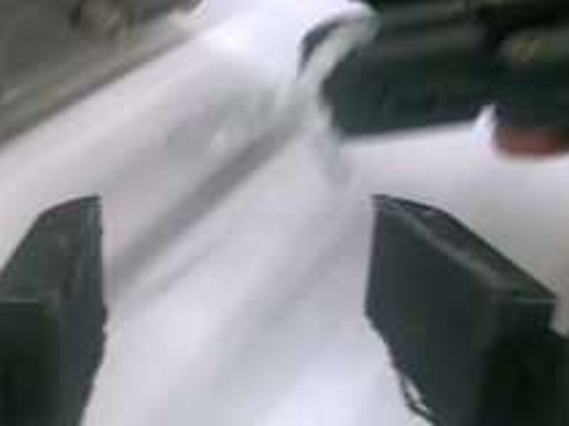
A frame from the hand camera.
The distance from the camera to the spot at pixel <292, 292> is 19.2 cm.
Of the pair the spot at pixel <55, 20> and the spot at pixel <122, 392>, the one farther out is the spot at pixel <122, 392>.
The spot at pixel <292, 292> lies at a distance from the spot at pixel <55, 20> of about 11.4 cm.
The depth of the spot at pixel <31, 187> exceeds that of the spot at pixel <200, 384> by 2.6 cm.
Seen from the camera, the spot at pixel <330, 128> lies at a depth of 15.7 cm.
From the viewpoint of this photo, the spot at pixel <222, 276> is 18.7 cm away.
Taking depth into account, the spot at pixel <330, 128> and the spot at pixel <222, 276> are 6.0 cm apart.
